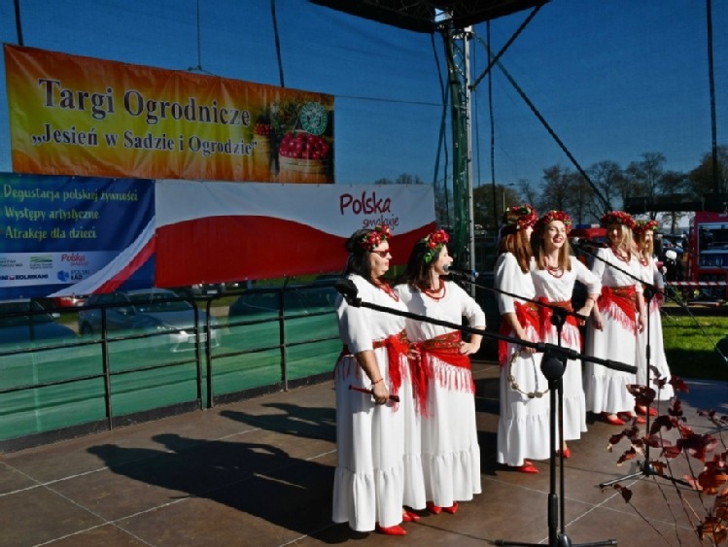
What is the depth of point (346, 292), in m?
2.930
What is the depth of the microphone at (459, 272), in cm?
381.8
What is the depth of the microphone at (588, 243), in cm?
519.9
